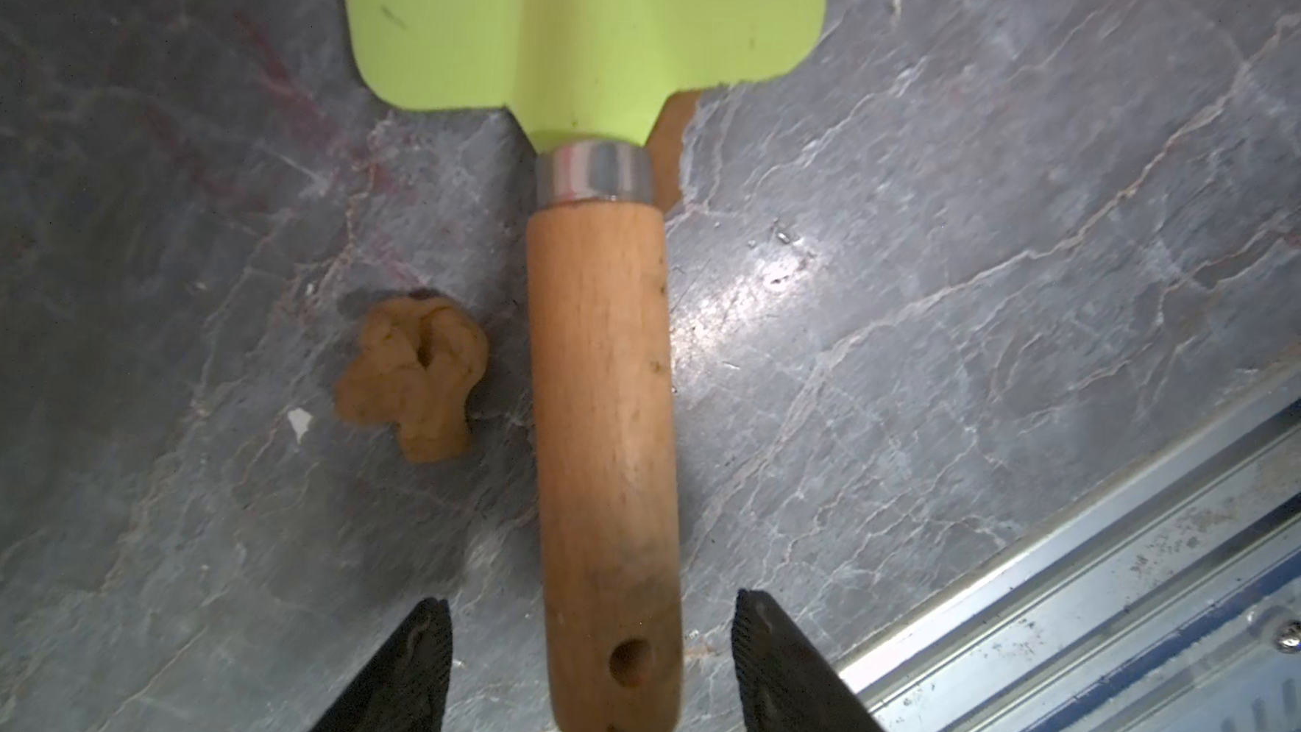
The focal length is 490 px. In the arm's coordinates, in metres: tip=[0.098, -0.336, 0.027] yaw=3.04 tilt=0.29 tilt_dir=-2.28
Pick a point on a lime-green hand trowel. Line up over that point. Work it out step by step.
Lime-green hand trowel: pixel (562, 24)
Spot straight below the gripper: (593, 629)
Error right in the picture ≈ -0.003 m
Error up in the picture ≈ 0.100 m
Picture right, in the arm's axes = (cos(yaw), sin(yaw)) = (cos(3.04), sin(3.04)) = (-0.995, 0.101)
Picture up, in the arm's axes = (-sin(yaw), cos(yaw)) = (-0.101, -0.995)
Move = error right × picture right + error up × picture up = -0.003 × (-0.995, 0.101) + 0.100 × (-0.101, -0.995) = (-0.007, -0.100) m
New position = tip + move = (0.098, -0.336) + (-0.007, -0.100) = (0.091, -0.436) m
Distance to move = √((-0.007)² + (-0.100)²) = 0.100 m
Lined up before moving (within 0.02 m)? 0.100 ≥ 0.02, so no
